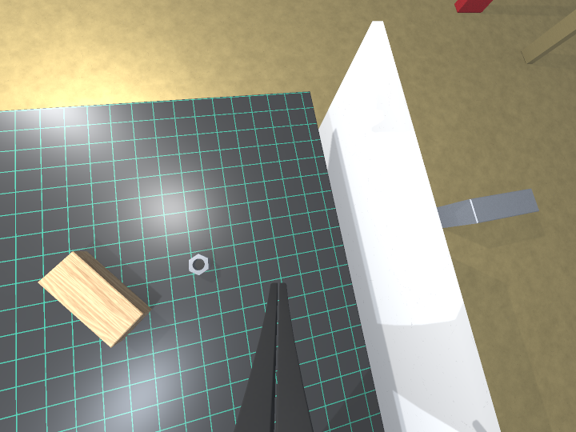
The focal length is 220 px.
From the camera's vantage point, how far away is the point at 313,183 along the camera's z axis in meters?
0.453

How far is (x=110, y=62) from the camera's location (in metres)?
1.169

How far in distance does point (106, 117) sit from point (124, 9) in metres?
1.403

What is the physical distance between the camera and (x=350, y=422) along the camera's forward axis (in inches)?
15.21

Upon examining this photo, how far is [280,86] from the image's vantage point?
129.1cm

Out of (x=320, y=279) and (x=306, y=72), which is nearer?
(x=320, y=279)

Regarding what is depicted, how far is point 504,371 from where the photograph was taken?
119.0 cm

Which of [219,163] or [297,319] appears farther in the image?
[219,163]

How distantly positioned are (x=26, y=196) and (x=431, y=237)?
0.665 m

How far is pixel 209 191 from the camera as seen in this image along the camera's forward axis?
0.420 metres

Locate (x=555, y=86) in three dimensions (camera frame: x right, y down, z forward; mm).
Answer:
(1994, -969, 1620)

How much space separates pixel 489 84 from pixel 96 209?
2285 mm

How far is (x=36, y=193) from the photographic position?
0.377 meters

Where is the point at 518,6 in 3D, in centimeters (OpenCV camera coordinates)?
(181.8, -165.4, 171.3)

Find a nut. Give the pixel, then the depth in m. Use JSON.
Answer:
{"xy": [193, 266], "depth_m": 0.379}

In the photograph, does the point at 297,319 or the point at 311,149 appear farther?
the point at 311,149

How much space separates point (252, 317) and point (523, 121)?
2.211 meters

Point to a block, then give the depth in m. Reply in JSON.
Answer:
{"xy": [95, 297], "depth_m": 0.336}

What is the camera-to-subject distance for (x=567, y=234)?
1.406 m
